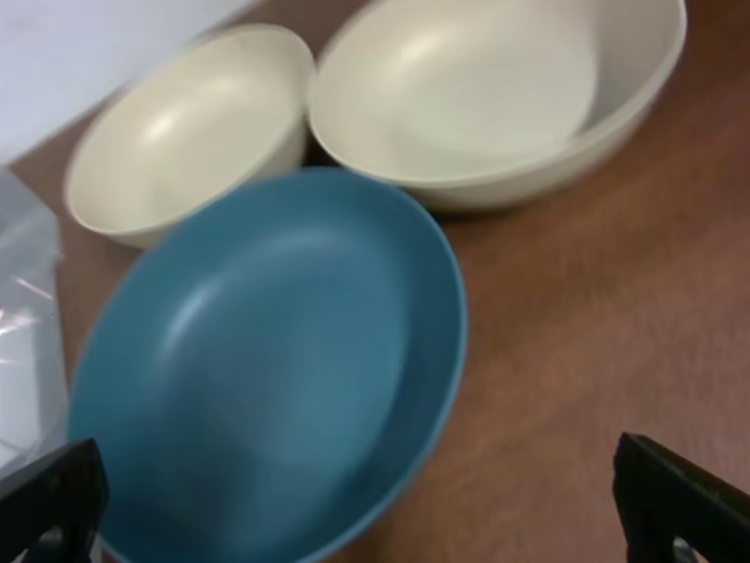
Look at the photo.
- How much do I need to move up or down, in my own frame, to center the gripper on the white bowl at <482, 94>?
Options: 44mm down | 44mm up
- 44mm up
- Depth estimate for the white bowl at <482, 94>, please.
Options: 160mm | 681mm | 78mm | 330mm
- 330mm
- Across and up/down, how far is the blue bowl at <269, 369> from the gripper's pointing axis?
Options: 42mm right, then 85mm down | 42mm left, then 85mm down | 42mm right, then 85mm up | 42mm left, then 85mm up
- 42mm left, then 85mm down
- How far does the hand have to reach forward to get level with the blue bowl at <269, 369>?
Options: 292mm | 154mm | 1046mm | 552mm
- 154mm
